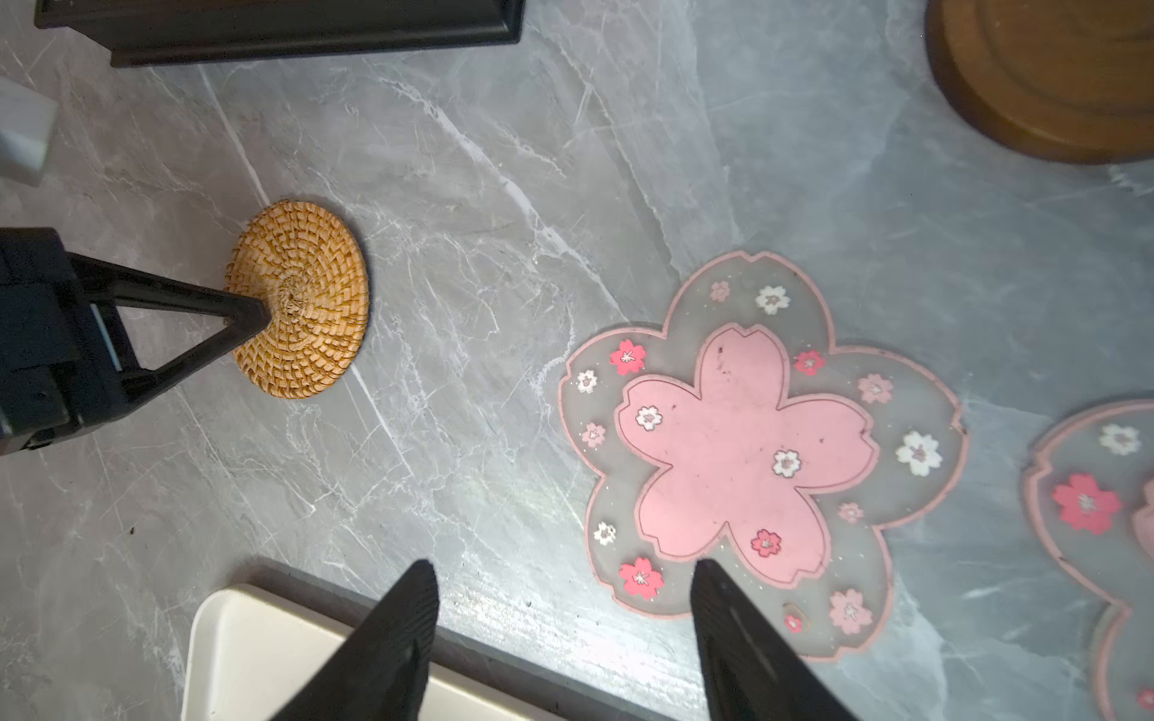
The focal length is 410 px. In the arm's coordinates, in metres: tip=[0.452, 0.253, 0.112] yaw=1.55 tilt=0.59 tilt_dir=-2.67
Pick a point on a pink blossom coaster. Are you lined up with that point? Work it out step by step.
Pink blossom coaster: pixel (749, 437)
Spot straight below the gripper: (620, 476)
Gap right in the image ≈ 0.055 m
Gap up in the image ≈ 0.019 m
Image right, in the arm's axes = (cos(yaw), sin(yaw)) = (cos(1.55), sin(1.55)) = (0.021, 1.000)
Image up, in the arm's axes = (-sin(yaw), cos(yaw)) = (-1.000, 0.021)
Move = gap right · image right + gap up · image up = 0.055 · (0.021, 1.000) + 0.019 · (-1.000, 0.021) = (-0.018, 0.055) m
New position = tip + move = (0.452, 0.253) + (-0.018, 0.055) = (0.434, 0.308) m
Length of the move = √((-0.018)² + 0.055²) = 0.058 m
Lined up (within 0.02 m)? 0.058 ≥ 0.02, so no
